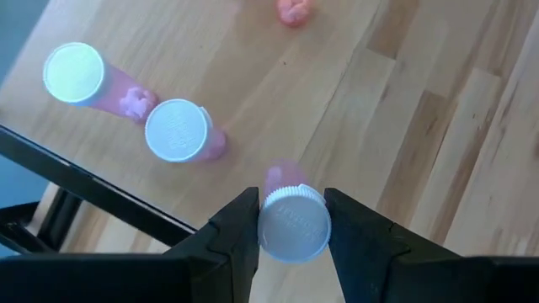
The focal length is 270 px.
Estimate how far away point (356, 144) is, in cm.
32.4
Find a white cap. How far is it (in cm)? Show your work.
Pixel: (295, 220)
Endpoints: (294, 186), (294, 262)
Size in pixels = 262 - 186 = 76 px
True size ≈ 2.5 cm
Depth = focal length * true size / size in pixels = 270 * 2.5 / 76 = 8.9 cm
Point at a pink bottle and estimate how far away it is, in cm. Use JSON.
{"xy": [85, 82], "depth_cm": 11.3}
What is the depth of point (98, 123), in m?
0.174
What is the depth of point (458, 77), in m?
0.324
